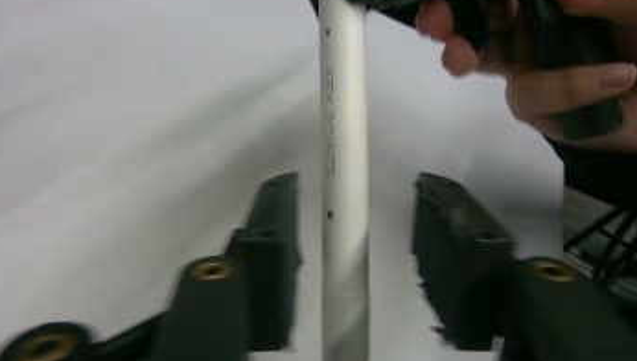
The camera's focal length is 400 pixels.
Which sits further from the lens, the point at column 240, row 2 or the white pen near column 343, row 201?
The point at column 240, row 2, I'd say.
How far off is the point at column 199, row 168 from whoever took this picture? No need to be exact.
Its depth is about 232 millimeters.
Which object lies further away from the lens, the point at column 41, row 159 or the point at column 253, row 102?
The point at column 253, row 102 is the more distant one.
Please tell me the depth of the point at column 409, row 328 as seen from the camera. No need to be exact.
Roughly 191 millimeters from the viewpoint.
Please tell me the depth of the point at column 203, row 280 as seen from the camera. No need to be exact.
Roughly 67 millimeters from the viewpoint.
